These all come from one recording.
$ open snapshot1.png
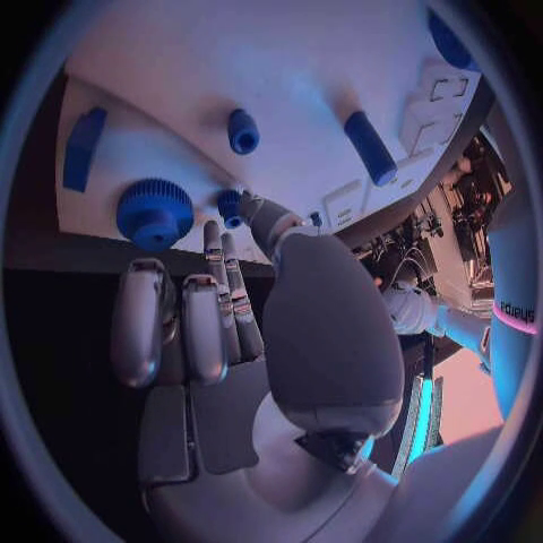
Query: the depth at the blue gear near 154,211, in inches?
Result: That's 3.2 inches.
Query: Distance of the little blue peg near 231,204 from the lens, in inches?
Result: Looks like 4.4 inches.
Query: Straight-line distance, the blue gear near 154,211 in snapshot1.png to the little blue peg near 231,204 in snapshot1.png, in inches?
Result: The distance is about 2.2 inches.
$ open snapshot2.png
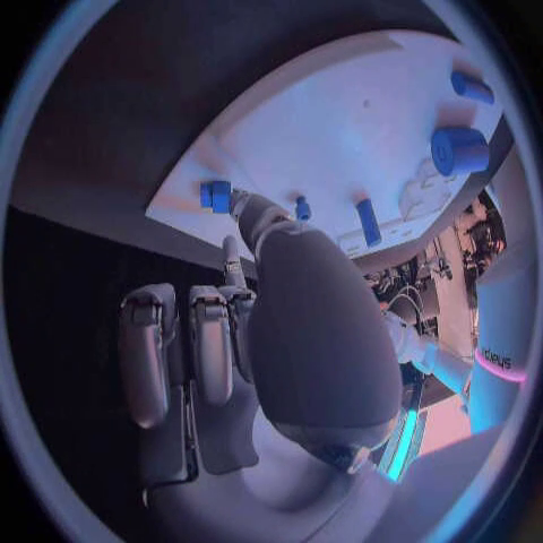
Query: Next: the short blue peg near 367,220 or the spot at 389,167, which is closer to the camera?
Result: I'd say the spot at 389,167.
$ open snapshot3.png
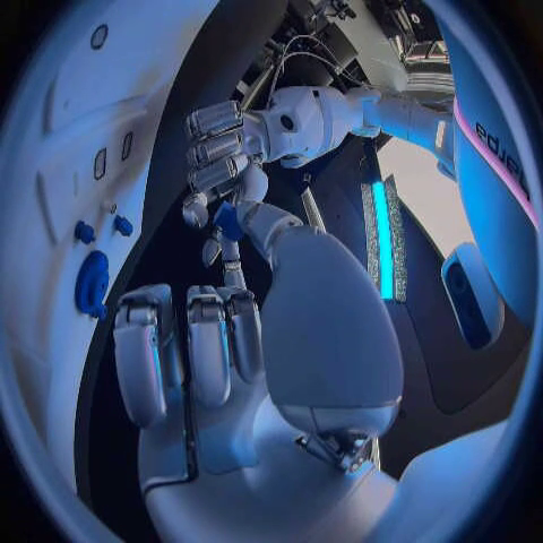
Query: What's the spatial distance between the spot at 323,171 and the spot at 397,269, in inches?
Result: It's about 102.1 inches.
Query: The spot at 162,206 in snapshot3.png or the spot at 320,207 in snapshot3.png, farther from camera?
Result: The spot at 320,207 in snapshot3.png is further.
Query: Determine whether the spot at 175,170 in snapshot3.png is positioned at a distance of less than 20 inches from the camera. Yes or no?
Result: Yes.
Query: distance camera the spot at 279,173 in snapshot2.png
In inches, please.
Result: It's 3.8 inches away.
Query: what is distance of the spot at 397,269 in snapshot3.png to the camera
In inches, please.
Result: The spot at 397,269 in snapshot3.png sits about 16.0 inches away.
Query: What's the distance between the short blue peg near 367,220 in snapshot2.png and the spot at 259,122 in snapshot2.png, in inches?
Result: About 4.8 inches apart.
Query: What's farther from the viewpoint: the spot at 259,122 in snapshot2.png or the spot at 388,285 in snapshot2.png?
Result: the spot at 388,285 in snapshot2.png
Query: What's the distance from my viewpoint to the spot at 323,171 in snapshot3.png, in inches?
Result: It's about 97.3 inches away.
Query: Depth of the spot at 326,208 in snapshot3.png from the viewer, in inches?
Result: I'd estimate 89.2 inches.
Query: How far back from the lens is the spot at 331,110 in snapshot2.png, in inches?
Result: 2.3 inches, roughly.
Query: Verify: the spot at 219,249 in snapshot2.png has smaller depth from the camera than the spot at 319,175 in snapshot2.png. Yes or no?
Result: No.
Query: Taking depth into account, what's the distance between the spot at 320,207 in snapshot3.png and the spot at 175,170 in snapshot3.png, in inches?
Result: Estimated: 95.9 inches.
